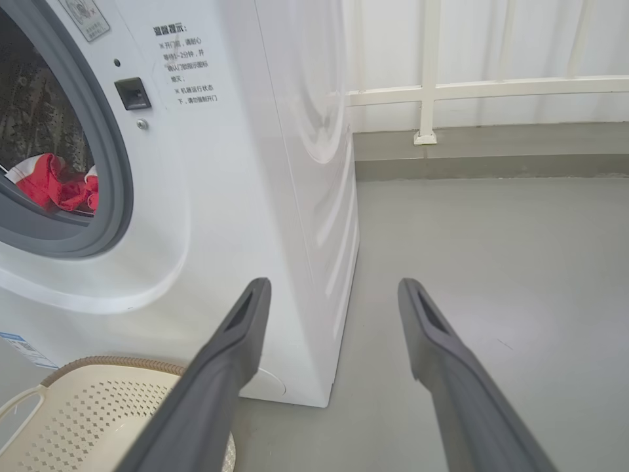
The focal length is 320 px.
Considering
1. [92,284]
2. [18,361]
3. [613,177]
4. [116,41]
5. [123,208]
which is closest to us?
[116,41]

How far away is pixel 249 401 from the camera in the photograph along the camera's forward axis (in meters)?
0.487

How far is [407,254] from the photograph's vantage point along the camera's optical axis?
730 mm

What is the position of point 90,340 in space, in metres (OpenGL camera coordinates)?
(-0.324, -0.151, -0.455)

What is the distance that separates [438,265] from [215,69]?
1.996 feet

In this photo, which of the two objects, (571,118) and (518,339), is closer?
(518,339)

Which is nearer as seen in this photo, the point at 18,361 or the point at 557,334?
the point at 557,334

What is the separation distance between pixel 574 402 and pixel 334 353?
347mm

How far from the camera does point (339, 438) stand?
425 millimetres

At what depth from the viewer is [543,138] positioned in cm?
97.2

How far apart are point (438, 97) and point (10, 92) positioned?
3.222ft

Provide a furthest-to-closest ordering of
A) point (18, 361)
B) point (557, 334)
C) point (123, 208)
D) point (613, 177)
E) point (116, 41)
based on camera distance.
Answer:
point (613, 177) → point (18, 361) → point (557, 334) → point (123, 208) → point (116, 41)

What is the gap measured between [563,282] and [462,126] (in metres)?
0.710

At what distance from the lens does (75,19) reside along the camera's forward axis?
0.710ft

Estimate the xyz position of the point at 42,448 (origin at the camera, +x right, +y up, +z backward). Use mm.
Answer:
(-363, -282, -398)

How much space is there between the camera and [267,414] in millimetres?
467

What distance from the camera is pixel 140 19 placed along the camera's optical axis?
19.2cm

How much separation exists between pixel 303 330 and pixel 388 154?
80.1 cm

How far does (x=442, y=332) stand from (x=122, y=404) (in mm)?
567

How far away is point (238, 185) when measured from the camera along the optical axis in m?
0.243

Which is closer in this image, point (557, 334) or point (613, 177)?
point (557, 334)

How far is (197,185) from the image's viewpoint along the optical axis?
252mm

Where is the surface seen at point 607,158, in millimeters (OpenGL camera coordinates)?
(808, 217, -854)
